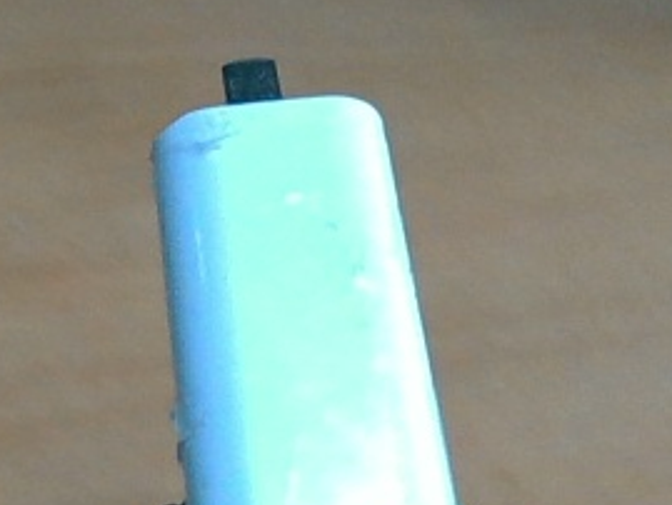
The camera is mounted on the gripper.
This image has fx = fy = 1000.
From where the camera stands, is pixel column 93, row 73 or pixel column 321, row 191 closer? Reply in plain English. The nearer to the camera, of pixel column 93, row 73 and pixel column 321, row 191, is pixel column 321, row 191.
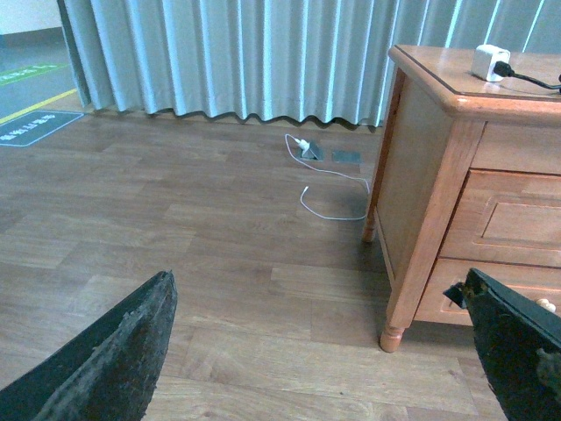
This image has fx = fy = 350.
From where the camera stands, is pixel column 474, row 407 or pixel column 511, row 122 closer? Reply in plain English. The nearer to the camera, of pixel column 474, row 407 and pixel column 511, row 122, is pixel column 511, row 122.
